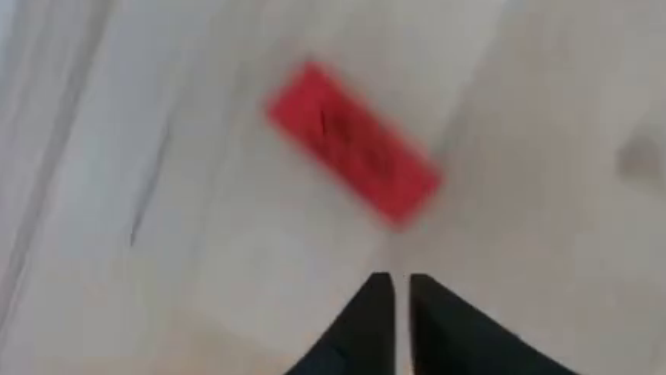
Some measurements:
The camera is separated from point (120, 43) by 138 millimetres.
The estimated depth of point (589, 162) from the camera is 131 millimetres.
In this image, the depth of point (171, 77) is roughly 138 millimetres.
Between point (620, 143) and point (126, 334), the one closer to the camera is point (620, 143).
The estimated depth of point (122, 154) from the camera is 145 millimetres.
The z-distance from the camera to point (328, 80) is 134 millimetres.
